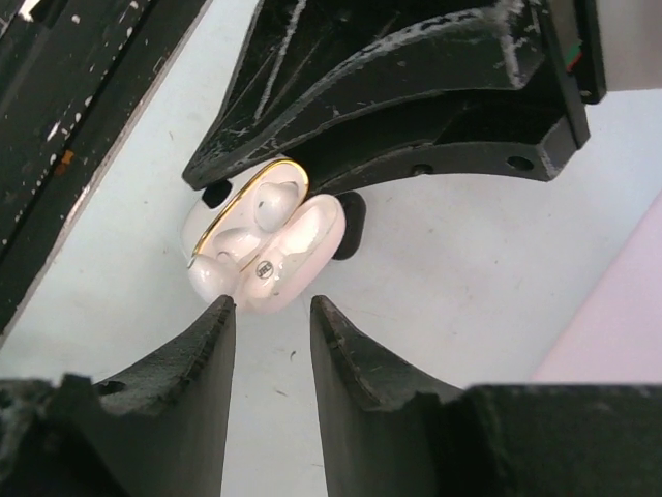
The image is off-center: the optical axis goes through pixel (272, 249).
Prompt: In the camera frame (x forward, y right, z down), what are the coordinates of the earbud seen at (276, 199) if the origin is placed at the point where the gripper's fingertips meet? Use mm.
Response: 5, 2, -35

